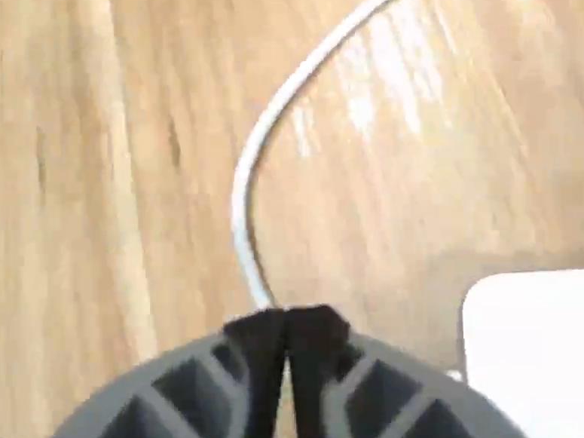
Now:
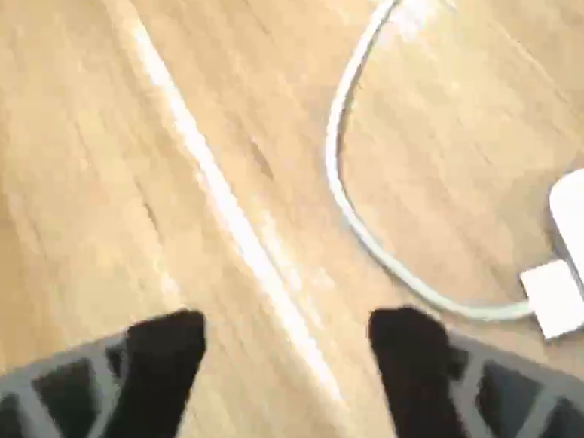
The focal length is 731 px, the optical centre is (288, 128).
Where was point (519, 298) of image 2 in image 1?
hidden
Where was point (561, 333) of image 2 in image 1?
out of view
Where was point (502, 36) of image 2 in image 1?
[487, 83]
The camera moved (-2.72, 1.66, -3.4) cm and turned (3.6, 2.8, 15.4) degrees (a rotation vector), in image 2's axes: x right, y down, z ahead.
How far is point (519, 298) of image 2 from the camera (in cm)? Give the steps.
In image 1: hidden, so can't triangulate
Estimated depth ≈ 19.3 cm
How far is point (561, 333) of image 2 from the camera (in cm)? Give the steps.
In image 1: out of view, so can't triangulate
Estimated depth ≈ 17.8 cm
